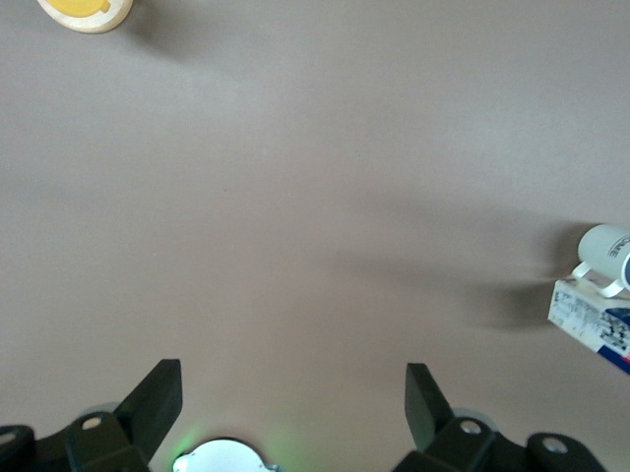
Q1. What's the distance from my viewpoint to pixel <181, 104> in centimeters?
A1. 54.3cm.

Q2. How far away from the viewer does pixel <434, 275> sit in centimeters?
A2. 61.9cm.

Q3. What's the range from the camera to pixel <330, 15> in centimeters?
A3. 51.5cm.

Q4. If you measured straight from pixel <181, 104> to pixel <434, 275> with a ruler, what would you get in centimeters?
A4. 46.6cm.

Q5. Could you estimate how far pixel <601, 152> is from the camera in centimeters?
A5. 57.0cm.

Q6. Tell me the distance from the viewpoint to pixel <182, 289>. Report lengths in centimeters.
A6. 61.9cm.

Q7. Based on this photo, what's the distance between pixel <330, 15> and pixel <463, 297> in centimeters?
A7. 47.3cm.

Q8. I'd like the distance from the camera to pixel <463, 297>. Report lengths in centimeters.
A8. 63.0cm.

